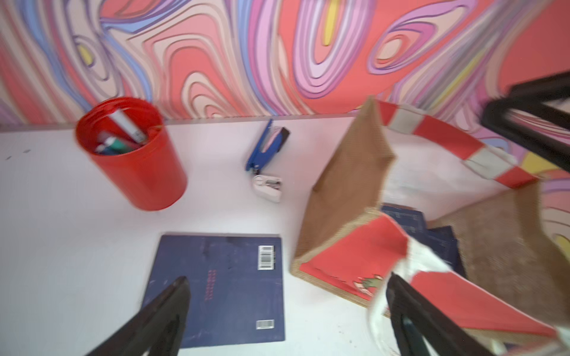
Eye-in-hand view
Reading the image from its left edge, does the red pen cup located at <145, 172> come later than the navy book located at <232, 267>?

no

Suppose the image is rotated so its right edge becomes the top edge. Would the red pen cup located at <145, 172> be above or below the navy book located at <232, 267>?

below

